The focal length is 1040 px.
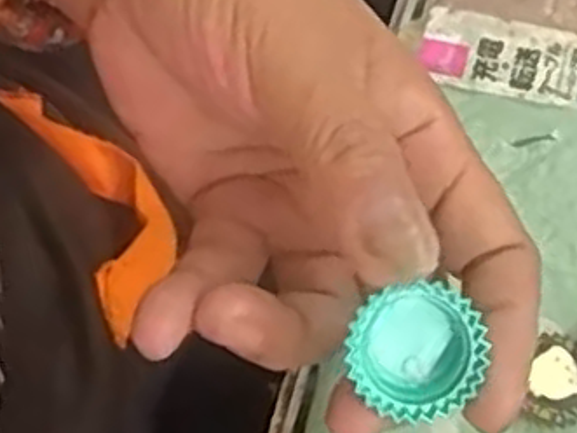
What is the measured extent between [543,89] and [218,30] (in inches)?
5.77

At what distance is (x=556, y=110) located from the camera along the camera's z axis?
13.56 inches

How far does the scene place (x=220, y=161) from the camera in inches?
11.30

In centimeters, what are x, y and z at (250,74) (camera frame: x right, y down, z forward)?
(-0.9, -3.3, 24.6)

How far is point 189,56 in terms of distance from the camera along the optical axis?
0.840 ft

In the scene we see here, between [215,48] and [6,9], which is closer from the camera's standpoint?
[215,48]

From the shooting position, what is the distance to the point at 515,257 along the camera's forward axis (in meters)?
0.255

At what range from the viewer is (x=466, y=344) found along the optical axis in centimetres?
23.2

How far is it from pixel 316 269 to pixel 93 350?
0.123 m

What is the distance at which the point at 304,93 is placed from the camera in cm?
23.8

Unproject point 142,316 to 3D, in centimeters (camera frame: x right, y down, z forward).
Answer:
(-3.3, 2.3, 23.8)

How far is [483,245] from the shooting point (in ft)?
0.841

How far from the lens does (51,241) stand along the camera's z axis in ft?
1.233

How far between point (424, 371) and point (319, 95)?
0.069 metres

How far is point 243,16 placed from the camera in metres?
0.245

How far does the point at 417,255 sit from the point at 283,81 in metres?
0.052

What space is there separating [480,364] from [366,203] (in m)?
0.045

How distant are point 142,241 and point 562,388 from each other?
173mm

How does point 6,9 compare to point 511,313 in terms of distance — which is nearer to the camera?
point 511,313

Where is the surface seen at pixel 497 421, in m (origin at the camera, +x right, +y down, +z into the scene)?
(0.048, 0.047, 0.233)
